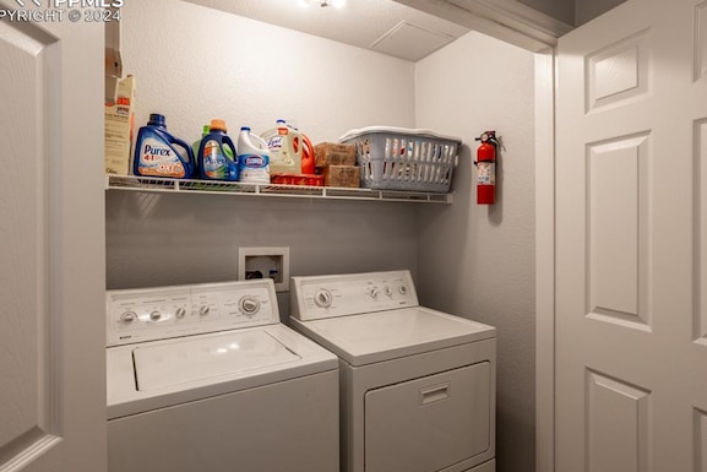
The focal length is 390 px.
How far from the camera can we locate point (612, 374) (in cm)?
129

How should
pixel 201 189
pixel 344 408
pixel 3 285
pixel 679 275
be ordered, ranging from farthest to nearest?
pixel 201 189 → pixel 344 408 → pixel 679 275 → pixel 3 285

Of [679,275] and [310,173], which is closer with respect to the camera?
[679,275]

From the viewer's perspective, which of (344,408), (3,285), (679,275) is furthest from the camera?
(344,408)

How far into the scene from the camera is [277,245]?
2000mm

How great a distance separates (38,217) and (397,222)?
193 centimetres

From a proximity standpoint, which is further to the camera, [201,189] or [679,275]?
[201,189]

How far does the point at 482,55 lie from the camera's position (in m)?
1.97

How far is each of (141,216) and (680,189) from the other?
198 centimetres

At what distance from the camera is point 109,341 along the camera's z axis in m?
1.43

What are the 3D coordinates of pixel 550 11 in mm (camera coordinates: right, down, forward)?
(744, -845, 1449)

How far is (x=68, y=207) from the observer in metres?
0.65

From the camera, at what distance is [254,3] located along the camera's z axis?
1813mm

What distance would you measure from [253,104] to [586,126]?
1.48 meters

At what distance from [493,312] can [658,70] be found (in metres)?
1.20

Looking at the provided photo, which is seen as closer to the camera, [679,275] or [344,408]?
[679,275]

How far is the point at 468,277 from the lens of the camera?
2.07 m

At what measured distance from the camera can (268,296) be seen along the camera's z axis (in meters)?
1.80

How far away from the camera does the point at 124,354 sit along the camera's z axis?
1.34m

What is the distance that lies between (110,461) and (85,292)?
577 mm

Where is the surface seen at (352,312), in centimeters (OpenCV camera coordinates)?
(-1, 38, 191)

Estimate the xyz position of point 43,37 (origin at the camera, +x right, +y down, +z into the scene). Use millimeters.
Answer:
(-486, -311, 621)

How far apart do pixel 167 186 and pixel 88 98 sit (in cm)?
93
